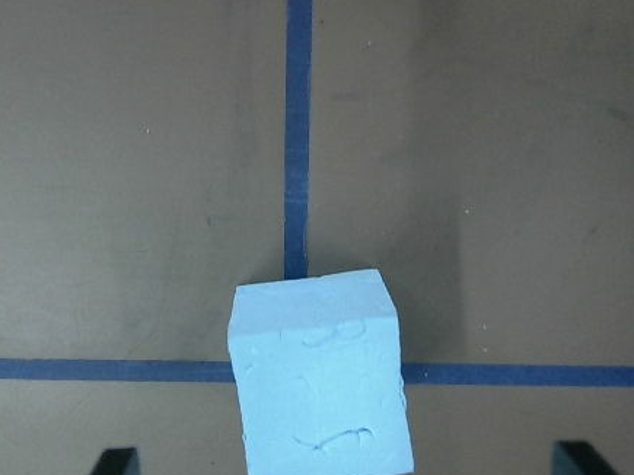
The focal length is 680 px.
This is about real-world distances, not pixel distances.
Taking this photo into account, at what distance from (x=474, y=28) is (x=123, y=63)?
138mm

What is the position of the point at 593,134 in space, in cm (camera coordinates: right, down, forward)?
(11.1, -4.1, 27.5)

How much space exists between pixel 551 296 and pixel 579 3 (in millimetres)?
119

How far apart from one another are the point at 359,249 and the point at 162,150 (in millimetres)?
91

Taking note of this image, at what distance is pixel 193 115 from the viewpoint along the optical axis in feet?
0.879

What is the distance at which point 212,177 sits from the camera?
27.4cm

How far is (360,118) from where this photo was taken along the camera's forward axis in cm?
27.0

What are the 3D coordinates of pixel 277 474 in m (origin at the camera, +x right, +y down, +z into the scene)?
(-0.014, 0.084, 0.244)

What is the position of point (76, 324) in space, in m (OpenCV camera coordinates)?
(-0.103, 0.037, 0.288)

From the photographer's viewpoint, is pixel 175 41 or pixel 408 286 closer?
pixel 175 41

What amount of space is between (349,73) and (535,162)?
8.4 centimetres

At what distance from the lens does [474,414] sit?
0.305m

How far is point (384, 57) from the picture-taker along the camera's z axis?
0.868ft

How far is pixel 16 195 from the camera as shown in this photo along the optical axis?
0.274m

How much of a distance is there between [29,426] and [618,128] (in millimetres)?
280

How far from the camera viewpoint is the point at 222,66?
0.263 m

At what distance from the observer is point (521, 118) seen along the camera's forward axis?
0.272 m

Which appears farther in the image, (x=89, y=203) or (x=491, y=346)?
(x=491, y=346)

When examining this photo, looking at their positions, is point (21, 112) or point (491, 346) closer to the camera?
point (21, 112)

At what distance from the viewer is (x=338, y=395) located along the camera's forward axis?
23.7 cm

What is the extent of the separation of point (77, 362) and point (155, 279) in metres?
0.052
